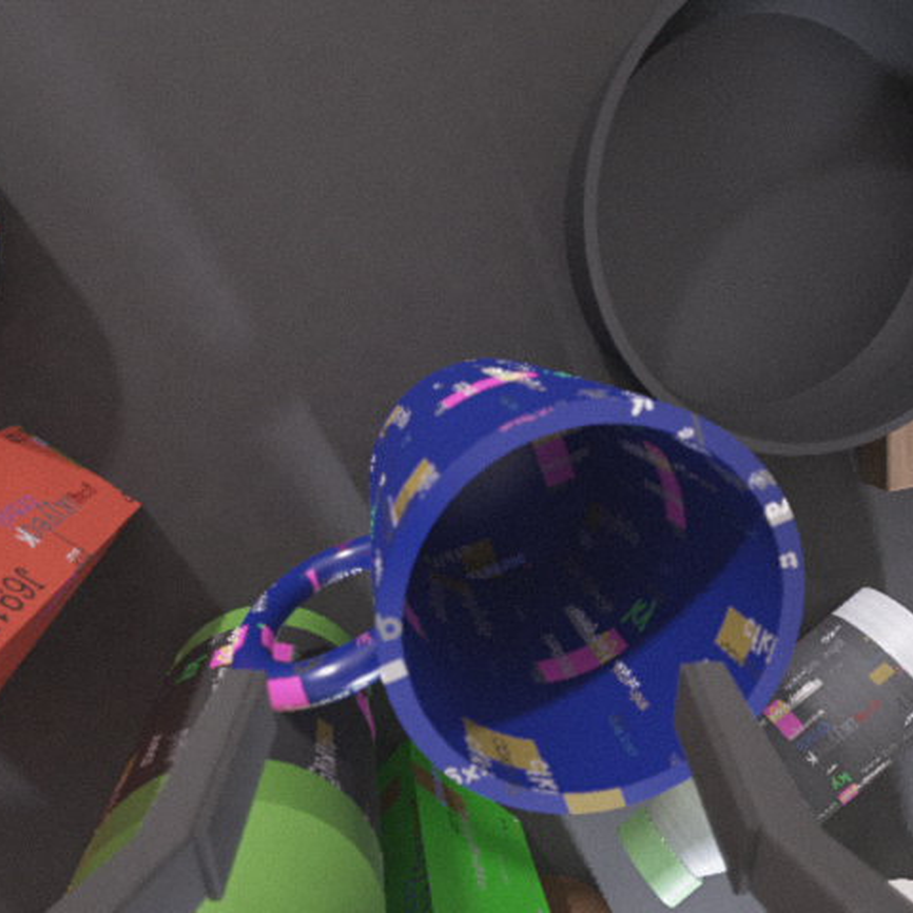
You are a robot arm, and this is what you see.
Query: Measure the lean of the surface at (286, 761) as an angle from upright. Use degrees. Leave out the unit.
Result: 1
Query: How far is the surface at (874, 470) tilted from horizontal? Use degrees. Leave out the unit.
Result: 90
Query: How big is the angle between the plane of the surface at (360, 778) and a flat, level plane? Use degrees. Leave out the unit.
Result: 90
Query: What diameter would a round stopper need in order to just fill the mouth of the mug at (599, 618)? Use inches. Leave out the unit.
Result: 3.0
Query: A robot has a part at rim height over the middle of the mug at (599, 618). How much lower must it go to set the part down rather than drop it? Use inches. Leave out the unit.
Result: 4.4
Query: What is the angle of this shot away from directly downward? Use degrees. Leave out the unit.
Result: 15
